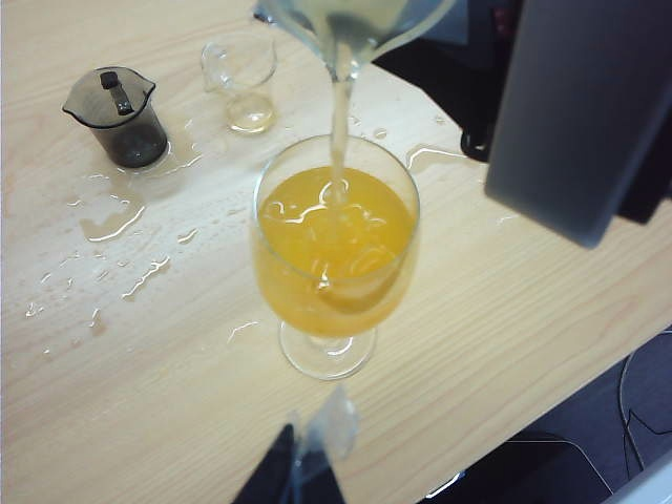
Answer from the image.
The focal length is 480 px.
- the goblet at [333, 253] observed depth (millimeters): 195
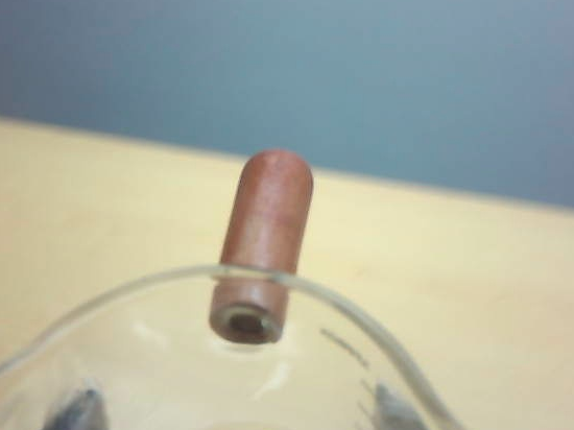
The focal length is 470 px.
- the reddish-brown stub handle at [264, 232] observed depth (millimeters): 99
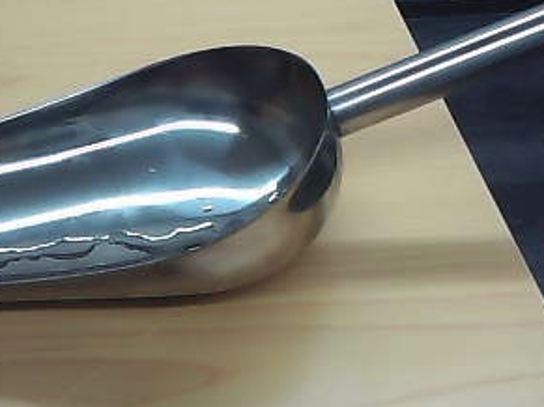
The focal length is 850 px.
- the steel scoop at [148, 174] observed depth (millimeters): 322
